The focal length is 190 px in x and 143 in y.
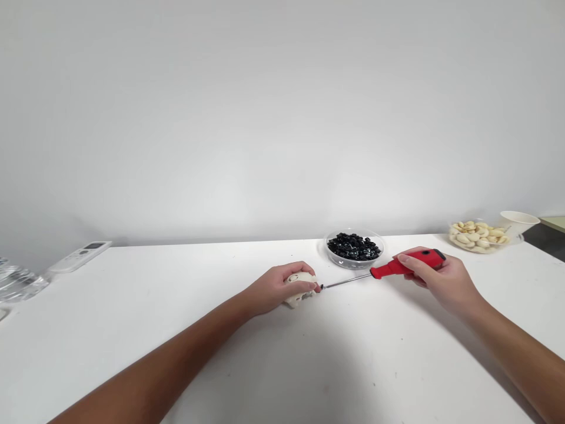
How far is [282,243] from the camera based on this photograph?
507 mm

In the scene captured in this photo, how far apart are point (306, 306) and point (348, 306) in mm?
76

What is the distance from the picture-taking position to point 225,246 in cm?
52.3

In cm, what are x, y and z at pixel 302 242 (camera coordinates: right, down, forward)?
(5.7, 10.9, 50.0)

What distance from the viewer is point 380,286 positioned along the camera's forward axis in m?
0.351

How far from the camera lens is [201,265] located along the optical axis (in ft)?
1.527

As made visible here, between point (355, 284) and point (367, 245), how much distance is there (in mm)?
118

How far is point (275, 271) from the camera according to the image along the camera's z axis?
342 millimetres

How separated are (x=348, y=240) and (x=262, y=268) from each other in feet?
0.729

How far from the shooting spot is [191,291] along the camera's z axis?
15.85 inches

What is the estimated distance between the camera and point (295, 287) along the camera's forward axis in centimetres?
28.7

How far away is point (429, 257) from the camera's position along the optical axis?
25.7 cm

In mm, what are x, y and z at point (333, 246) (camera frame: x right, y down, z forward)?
(124, 111, 435)

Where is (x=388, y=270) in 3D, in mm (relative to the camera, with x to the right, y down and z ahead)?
(177, 130, 292)

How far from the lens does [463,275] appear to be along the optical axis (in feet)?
0.803
